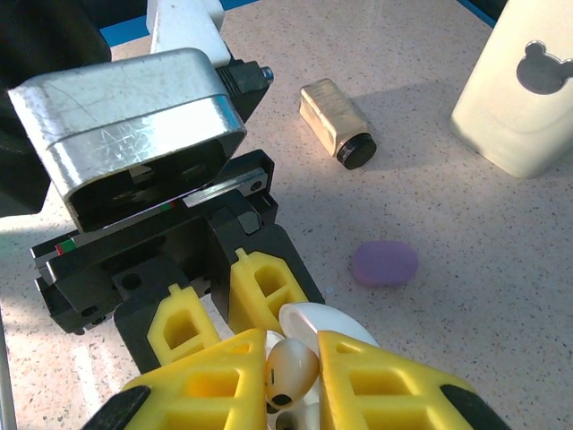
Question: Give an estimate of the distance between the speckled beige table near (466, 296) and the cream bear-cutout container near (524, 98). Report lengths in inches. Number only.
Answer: 7.6

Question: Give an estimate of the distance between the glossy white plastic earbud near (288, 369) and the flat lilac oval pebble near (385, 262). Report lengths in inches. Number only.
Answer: 9.9

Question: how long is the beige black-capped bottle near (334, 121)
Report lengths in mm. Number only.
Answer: 112

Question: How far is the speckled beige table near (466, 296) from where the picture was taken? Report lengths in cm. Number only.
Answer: 32.8

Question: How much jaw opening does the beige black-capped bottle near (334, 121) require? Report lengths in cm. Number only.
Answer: 5.3

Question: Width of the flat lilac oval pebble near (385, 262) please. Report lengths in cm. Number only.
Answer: 4.2

